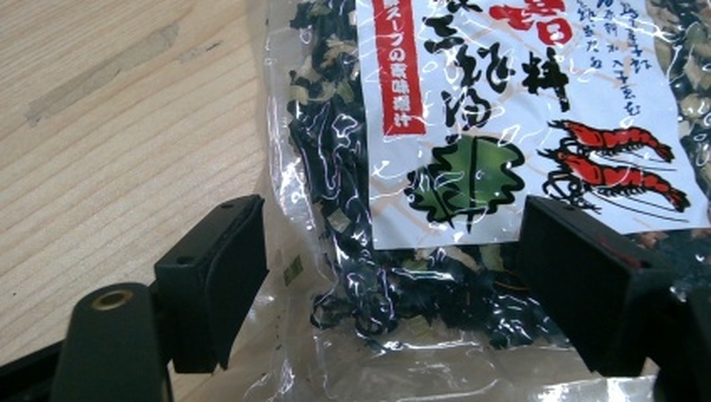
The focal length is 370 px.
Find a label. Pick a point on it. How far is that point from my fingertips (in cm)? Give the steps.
Where the fingertips would meet: pixel (386, 225), depth ≈ 11.4 cm
Label: pixel (522, 104), depth ≈ 11.4 cm
Ahead = object depth - fingertip depth = 11.4 - 11.4 = 0.0 cm
Right of the fingertips ≈ 4.3 cm
Down from the fingertips ≈ -3.8 cm
Straight-line distance = √(ahead² + right² + down²) = √(0.0² + 4.3² + (-3.8)²) = 5.7 cm
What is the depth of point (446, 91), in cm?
11.4
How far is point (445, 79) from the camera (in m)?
0.12
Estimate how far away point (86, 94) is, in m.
0.13
